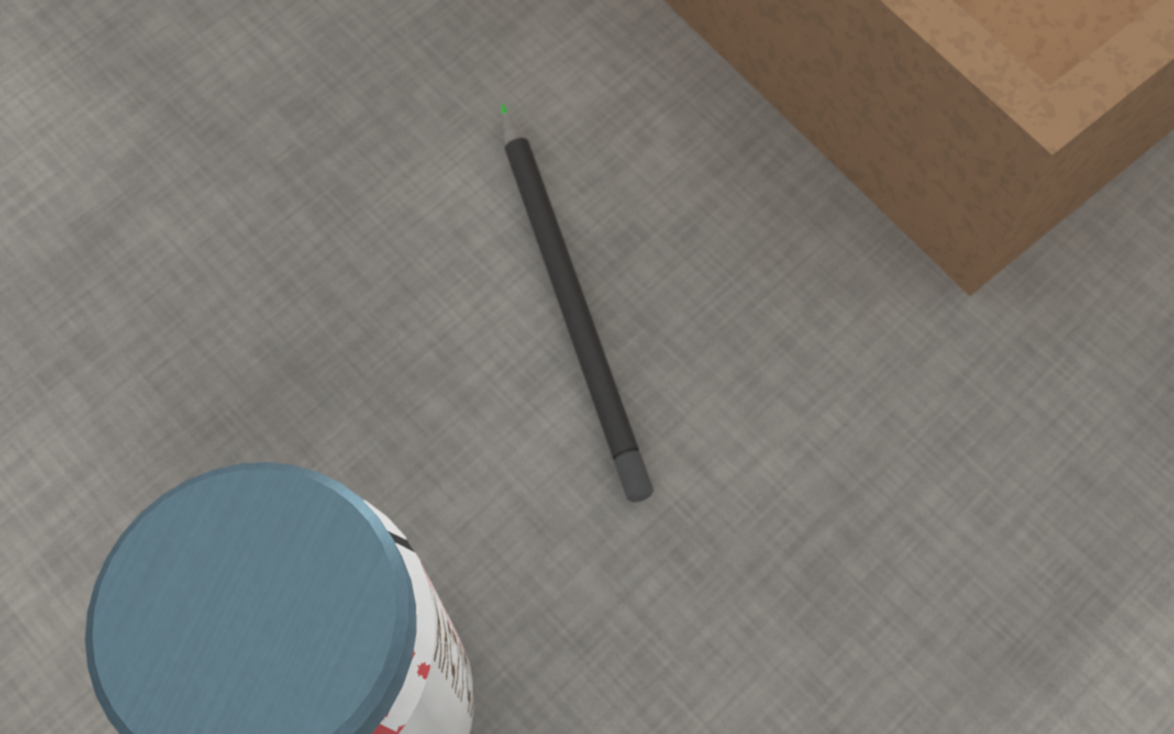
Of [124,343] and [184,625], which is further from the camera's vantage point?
[124,343]

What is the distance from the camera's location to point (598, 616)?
13.49 inches

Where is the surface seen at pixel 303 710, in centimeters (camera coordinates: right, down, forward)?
(-4.8, 5.8, 22.8)

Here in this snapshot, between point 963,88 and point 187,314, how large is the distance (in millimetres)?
215

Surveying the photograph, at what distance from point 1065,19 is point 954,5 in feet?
0.340

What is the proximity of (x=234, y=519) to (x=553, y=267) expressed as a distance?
0.153 metres

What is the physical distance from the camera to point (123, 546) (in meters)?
0.239

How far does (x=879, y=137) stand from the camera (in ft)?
1.189

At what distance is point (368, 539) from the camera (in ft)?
0.784

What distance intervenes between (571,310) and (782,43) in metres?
0.095

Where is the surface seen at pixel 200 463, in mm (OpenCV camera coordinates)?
(-103, 26, 360)

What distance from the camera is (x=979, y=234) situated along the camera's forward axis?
0.352m

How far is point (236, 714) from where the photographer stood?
0.747ft

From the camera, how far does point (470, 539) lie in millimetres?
351

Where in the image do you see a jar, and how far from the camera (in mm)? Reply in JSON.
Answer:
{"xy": [271, 616], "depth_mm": 234}

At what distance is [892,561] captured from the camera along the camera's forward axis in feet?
1.139

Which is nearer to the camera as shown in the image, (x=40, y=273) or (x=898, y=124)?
(x=898, y=124)

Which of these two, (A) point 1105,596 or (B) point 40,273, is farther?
(B) point 40,273
